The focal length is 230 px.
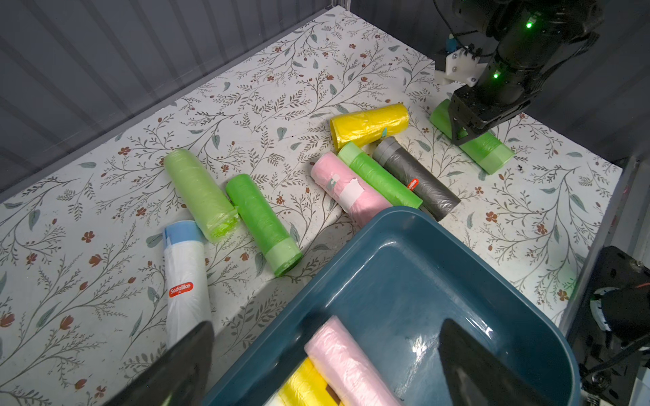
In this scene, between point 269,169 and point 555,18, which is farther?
point 269,169

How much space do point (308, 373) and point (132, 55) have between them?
534 mm

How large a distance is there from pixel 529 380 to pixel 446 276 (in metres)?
0.123

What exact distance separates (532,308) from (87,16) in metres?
0.673

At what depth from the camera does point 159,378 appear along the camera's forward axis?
2.58 inches

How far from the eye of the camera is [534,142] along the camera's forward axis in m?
0.431

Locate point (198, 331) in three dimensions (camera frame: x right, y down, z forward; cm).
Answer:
(-4.7, 4.5, 8.5)

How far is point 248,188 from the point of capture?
329mm

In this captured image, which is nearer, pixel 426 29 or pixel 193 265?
pixel 193 265

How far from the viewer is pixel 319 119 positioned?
43.9cm

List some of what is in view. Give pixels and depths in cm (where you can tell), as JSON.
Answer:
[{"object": "floral counter", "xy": [105, 196], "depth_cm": 35.9}, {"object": "dark grey film roll", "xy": [428, 190]}, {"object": "red oval sticker", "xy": [180, 290], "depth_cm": 26.8}]

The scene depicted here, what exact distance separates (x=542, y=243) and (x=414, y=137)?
0.252 meters

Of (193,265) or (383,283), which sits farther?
(383,283)

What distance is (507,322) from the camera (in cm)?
27.5

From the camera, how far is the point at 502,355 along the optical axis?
280 millimetres

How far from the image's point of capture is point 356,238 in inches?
10.56

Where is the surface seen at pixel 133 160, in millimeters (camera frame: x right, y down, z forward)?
(-327, -66, 388)

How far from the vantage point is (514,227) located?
359mm
